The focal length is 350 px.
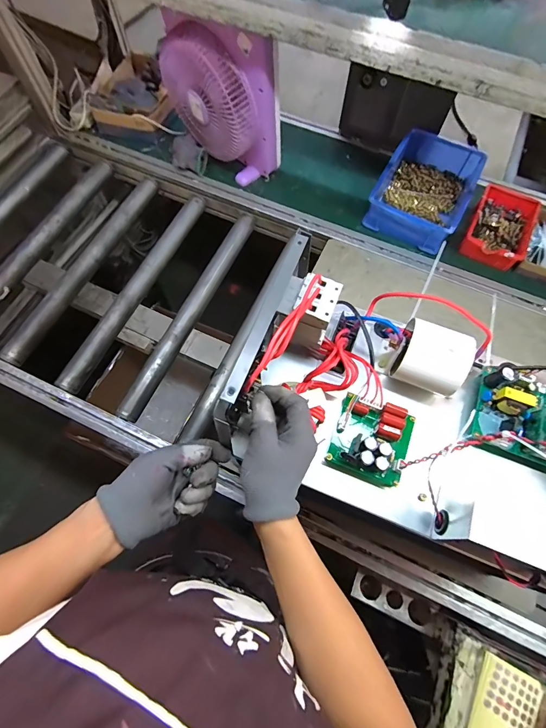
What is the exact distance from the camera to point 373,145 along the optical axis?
1001 millimetres

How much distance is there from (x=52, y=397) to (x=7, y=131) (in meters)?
0.77

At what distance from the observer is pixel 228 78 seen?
716mm

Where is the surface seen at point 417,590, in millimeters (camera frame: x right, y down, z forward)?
(249, 391, 597)

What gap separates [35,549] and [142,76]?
1.25m

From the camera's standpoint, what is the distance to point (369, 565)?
0.60 meters

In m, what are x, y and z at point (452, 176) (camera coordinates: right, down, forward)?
(0.484, -0.505, 0.930)

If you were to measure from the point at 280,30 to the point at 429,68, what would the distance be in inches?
9.96

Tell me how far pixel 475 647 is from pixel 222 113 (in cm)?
111.9

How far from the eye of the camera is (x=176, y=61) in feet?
2.44

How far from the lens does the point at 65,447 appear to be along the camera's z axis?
49.16 inches

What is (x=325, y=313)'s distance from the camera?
380 millimetres

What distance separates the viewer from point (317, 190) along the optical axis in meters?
0.96

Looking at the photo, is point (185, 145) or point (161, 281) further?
point (161, 281)

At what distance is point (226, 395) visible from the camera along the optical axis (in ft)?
1.00

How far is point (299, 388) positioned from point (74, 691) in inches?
12.33

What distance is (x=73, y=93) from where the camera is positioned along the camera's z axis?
1.02 m

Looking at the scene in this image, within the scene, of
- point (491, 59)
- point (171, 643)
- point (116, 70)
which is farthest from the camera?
point (116, 70)

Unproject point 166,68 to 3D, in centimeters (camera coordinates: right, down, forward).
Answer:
(-23.6, -65.5, 76.6)

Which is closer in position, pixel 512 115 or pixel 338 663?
pixel 338 663

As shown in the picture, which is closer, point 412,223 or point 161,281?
point 412,223

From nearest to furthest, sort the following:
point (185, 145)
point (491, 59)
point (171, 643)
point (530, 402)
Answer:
point (171, 643), point (530, 402), point (491, 59), point (185, 145)

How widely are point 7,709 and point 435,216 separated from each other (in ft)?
3.44
